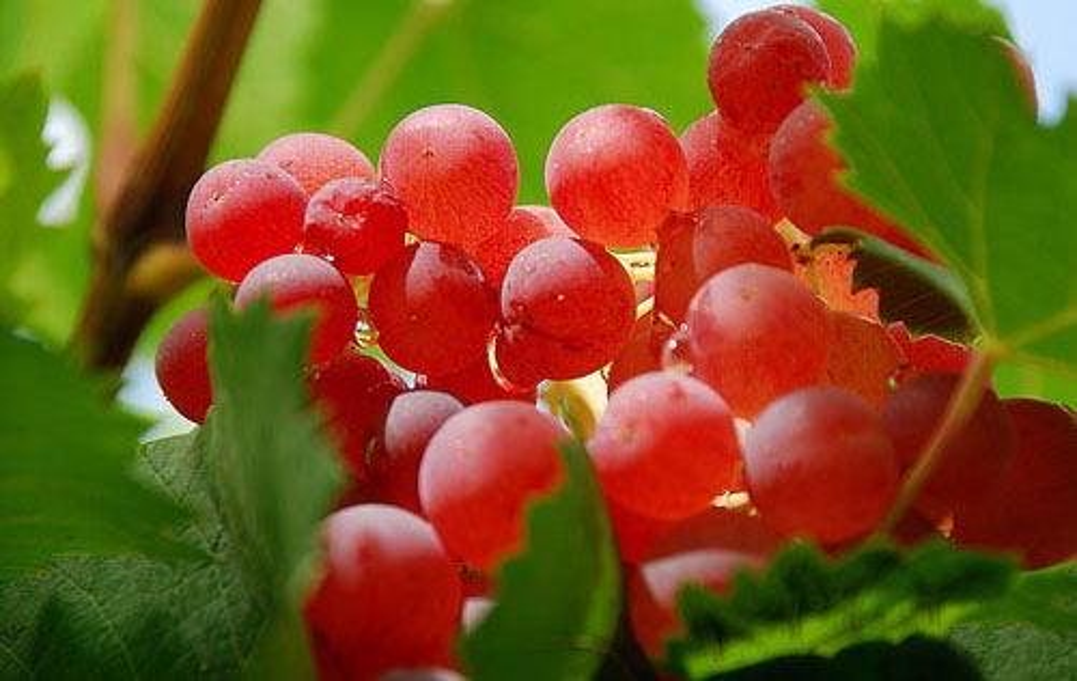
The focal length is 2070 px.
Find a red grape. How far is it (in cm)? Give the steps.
Position in the image: (487, 477)
Edge pixels: (453, 554), (524, 404)
Apparent size = √((524 − 453)² + (554 − 404)²) = 166 px
True size ≈ 1.9 cm
Depth = focal length × true size / apparent size = 2070 × 1.9 / 166 = 23.7 cm
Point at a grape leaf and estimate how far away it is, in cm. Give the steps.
Position in the image: (905, 285)
Edge pixels: (826, 231), (974, 335)
Apparent size = √((974 − 826)² + (335 − 231)²) = 181 px
True size ≈ 2.3 cm
Depth = focal length × true size / apparent size = 2070 × 2.3 / 181 = 26.3 cm
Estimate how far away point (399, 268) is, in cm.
27.2
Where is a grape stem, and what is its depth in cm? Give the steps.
Position in the image: (944, 434)
Edge pixels: (884, 535), (994, 348)
Apparent size = √((994 − 884)² + (535 − 348)²) = 217 px
True size ≈ 2.4 cm
Depth = focal length × true size / apparent size = 2070 × 2.4 / 217 = 22.9 cm
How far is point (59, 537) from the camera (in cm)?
24.8
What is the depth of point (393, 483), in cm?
25.1
